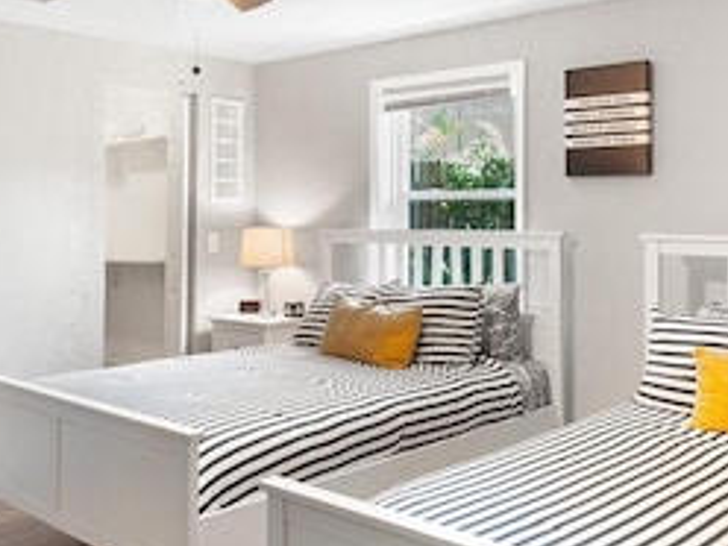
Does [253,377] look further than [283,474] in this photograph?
Yes

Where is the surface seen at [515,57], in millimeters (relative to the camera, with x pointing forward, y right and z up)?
(4391, 766, 1098)

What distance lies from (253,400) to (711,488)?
168cm

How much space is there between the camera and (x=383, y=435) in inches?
128

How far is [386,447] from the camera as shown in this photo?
3244mm

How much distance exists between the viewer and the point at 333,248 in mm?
5142

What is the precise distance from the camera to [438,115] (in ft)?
16.1

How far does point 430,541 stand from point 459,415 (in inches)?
69.3

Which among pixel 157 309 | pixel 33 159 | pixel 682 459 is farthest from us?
pixel 157 309

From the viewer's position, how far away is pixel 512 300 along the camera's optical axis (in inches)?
162

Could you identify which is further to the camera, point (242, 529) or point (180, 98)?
point (180, 98)

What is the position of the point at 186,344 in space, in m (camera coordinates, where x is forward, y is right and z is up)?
(5.42, -1.07, -0.42)

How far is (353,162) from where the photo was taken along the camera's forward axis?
5186mm

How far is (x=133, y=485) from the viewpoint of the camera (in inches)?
114

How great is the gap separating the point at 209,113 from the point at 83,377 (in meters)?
2.22

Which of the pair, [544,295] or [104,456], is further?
[544,295]

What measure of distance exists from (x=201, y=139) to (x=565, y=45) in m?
2.36

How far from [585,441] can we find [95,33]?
11.5ft

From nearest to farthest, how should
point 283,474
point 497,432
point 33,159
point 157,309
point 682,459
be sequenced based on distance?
point 682,459, point 283,474, point 497,432, point 33,159, point 157,309

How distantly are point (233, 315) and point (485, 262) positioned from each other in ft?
5.27

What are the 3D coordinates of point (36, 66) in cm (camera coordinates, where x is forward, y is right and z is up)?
(465, -174, 111)

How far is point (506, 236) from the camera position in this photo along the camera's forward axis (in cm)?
430

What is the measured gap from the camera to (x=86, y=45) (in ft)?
15.9
